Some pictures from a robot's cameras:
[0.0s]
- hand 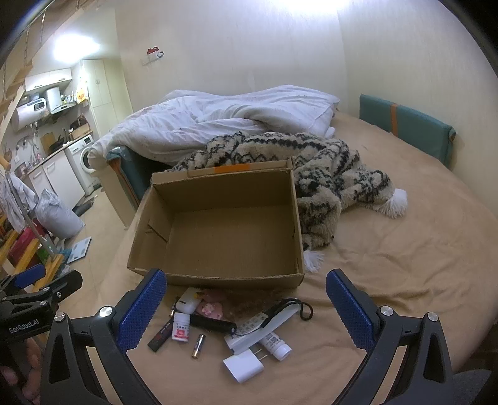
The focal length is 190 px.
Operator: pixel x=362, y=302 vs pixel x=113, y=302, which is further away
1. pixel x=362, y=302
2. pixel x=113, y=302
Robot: 2
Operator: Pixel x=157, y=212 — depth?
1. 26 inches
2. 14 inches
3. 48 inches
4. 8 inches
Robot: 2
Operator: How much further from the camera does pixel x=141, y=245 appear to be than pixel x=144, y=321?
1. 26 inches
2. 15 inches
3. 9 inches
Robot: 3
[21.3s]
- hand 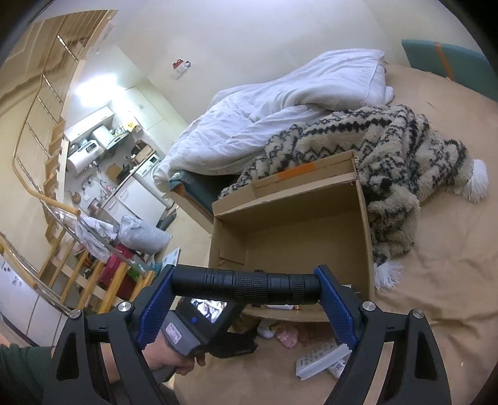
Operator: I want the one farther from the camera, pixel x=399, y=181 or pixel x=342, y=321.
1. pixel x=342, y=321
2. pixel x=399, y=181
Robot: 2
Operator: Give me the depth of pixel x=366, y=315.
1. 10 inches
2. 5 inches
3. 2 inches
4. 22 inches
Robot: 3
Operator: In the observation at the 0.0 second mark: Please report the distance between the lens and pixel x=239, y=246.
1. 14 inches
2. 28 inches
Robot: 1
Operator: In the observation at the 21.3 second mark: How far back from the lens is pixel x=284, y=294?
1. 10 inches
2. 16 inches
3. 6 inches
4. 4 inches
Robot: 4
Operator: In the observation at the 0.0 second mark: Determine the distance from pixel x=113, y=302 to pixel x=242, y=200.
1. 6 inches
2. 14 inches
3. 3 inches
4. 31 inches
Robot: 2
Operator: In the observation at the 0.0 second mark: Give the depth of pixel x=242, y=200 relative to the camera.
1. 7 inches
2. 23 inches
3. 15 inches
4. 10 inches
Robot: 3
